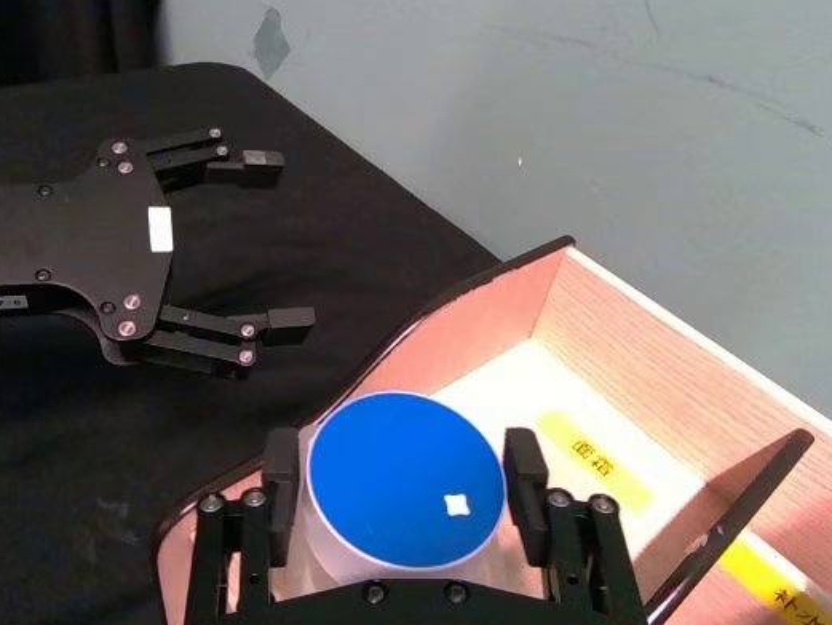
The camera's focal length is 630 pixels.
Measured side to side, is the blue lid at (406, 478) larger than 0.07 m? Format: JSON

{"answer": false}

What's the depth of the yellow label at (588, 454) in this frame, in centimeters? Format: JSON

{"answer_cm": 24.8}

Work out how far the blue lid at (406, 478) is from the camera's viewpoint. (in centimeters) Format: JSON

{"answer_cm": 14.4}

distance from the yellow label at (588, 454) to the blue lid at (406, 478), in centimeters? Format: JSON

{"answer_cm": 13.3}

